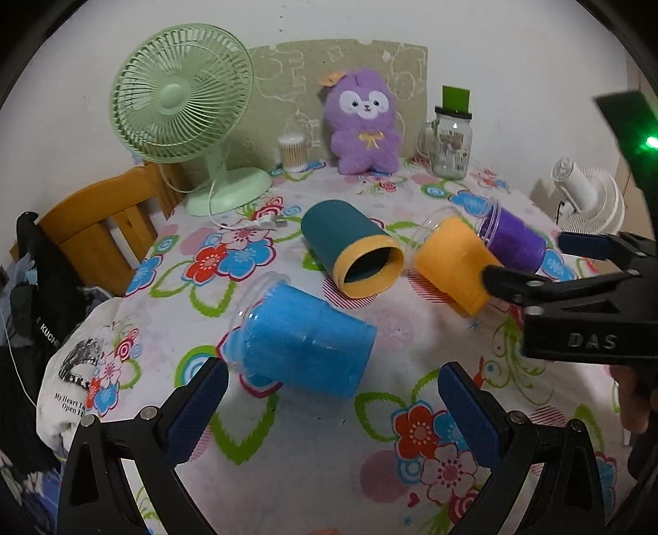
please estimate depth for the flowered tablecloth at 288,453 14.5 cm
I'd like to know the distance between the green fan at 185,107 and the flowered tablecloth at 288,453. 38.9 cm
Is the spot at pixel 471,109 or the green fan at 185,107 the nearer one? the green fan at 185,107
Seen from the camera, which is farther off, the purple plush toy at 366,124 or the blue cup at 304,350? the purple plush toy
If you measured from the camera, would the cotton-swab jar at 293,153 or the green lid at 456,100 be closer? the green lid
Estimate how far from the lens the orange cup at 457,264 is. 19.2 cm
